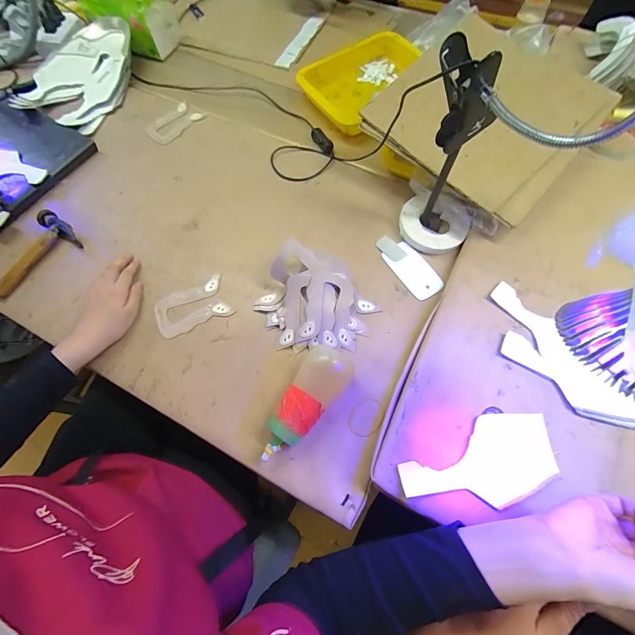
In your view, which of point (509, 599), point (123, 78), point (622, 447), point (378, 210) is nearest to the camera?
point (509, 599)

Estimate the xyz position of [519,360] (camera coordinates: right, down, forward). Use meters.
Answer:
(0.260, 0.056, 0.425)

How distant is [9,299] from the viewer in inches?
19.45

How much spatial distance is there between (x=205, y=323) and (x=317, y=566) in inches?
13.42

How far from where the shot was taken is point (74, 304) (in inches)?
19.61

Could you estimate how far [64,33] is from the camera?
69.9cm

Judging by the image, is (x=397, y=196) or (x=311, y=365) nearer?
(x=311, y=365)

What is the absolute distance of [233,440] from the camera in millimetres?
419

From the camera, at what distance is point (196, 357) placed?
1.513 ft

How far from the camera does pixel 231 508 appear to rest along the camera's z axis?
18.02 inches

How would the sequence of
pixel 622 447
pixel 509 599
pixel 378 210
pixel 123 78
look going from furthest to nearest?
pixel 123 78
pixel 378 210
pixel 622 447
pixel 509 599

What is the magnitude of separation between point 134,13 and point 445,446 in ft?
3.196

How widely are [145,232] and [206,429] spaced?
348 millimetres

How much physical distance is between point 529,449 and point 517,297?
201 mm

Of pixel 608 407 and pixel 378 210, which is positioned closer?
pixel 608 407

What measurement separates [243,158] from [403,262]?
1.151 ft

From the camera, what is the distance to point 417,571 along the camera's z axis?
28.5 cm

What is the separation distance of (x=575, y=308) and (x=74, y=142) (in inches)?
32.26

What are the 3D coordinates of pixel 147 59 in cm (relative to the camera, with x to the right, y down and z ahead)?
(-38.5, -58.2, 73.2)

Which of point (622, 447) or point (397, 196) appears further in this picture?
point (397, 196)

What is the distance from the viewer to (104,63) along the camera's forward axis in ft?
2.234

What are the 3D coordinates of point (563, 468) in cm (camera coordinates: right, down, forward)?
(28.0, 17.3, 37.4)

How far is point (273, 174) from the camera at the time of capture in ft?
1.949
